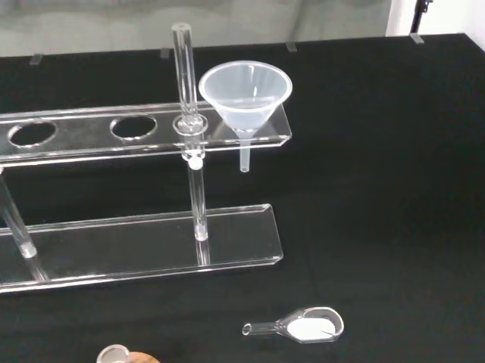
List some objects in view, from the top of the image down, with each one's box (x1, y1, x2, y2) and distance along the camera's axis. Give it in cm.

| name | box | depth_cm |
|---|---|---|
| glass tube | [172, 23, 208, 240] | 47.3 |
| clear acrylic rack | [0, 24, 291, 293] | 57.6 |
| clear plastic funnel | [199, 60, 293, 172] | 48.1 |
| glass tube | [239, 140, 251, 172] | 49.2 |
| glass tube | [0, 167, 37, 259] | 52.3 |
| glass weighing funnel | [242, 307, 344, 343] | 50.0 |
| glass tube | [242, 322, 280, 336] | 50.1 |

